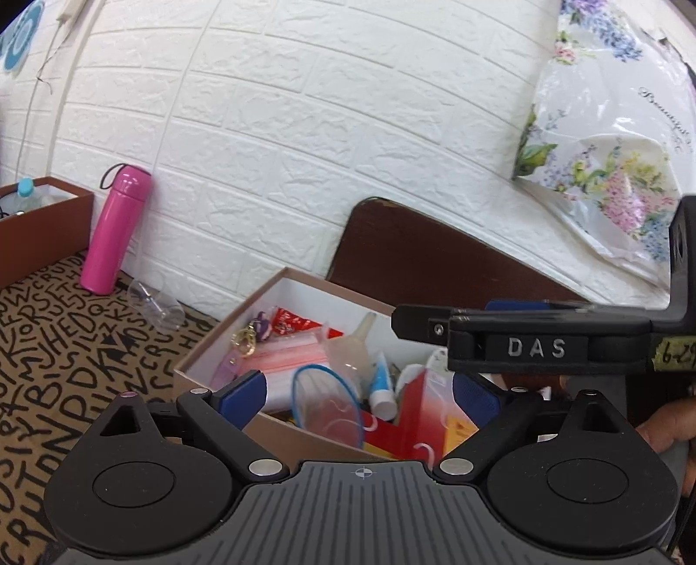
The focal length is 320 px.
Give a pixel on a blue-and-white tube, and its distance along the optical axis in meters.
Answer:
[383,386], 0.358 meters

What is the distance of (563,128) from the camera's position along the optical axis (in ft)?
0.998

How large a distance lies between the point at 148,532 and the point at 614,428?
11.2 cm

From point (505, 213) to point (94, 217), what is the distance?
26.76 inches

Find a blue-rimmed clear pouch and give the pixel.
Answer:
[326, 404]

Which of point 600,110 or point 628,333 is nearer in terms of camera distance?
point 628,333

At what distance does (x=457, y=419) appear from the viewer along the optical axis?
28.6cm

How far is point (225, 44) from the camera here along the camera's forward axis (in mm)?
332

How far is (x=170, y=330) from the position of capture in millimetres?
377

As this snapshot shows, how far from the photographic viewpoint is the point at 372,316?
376 millimetres

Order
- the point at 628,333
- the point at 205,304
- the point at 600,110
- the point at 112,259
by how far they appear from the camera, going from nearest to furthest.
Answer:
the point at 628,333, the point at 600,110, the point at 112,259, the point at 205,304

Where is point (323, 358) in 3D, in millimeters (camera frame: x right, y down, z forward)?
(-38, 64, 323)

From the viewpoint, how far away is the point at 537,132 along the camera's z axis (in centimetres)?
32.2

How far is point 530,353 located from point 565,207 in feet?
1.235

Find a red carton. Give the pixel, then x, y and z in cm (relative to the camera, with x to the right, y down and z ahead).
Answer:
[417,409], at (5.1, 10.4, 28.0)

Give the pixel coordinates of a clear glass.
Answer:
(159, 304)

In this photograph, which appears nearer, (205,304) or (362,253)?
(362,253)

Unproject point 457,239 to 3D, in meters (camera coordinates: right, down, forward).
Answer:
(0.126, -0.072, 0.405)

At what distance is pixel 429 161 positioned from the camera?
38.8 centimetres

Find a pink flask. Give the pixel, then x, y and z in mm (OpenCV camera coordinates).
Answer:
[115, 230], at (-355, -94, 366)

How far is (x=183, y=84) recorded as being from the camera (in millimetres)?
355

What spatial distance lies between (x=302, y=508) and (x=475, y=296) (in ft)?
1.367
